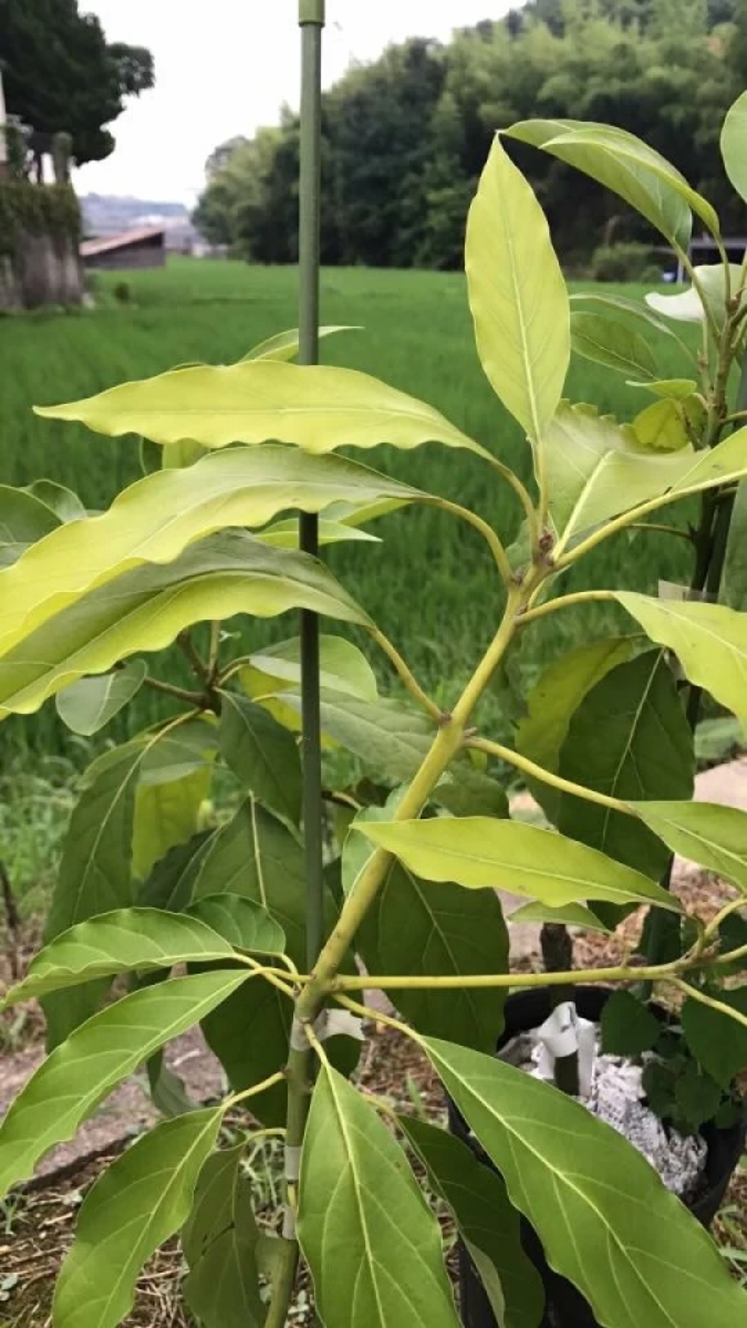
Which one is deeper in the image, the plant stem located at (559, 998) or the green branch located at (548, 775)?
The more distant is the plant stem.
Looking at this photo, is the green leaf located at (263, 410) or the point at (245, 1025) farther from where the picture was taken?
the point at (245, 1025)
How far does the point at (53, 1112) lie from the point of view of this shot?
The camera is 69.0 centimeters from the point at (53, 1112).
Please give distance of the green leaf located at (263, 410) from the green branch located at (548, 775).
I'd say 19.2 centimeters.
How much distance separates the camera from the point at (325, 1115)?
Maybe 68.0 centimeters.
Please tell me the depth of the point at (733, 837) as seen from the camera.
About 64.6 centimeters.
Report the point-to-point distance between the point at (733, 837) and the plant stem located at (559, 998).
Around 34.8 centimeters, point to point.
